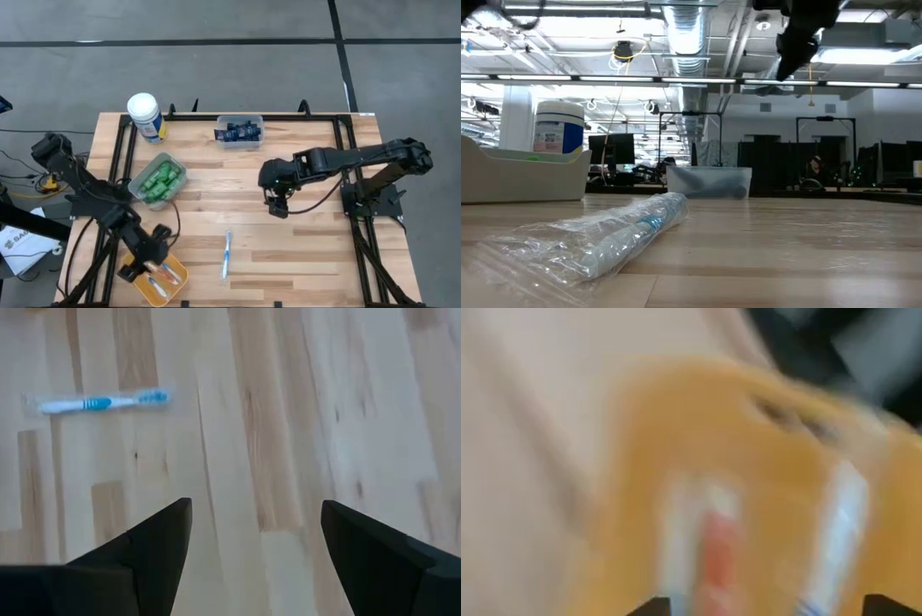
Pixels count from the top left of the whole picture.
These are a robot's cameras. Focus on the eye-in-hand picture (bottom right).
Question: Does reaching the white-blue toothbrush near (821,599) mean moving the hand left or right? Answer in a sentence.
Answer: With the gripper as reference, the white-blue toothbrush near (821,599) sits to the right.

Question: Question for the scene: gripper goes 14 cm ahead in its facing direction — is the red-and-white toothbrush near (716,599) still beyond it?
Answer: no

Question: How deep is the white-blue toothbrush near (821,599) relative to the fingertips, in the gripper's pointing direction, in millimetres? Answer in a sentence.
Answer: Depth-wise, along the approach, the white-blue toothbrush near (821,599) lies in front of the fingers by 92 mm.

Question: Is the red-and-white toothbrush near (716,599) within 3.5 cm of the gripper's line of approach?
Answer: no

